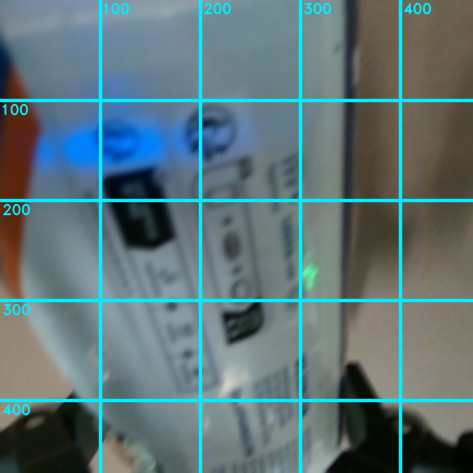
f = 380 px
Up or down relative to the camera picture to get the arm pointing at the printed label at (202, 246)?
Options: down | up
up
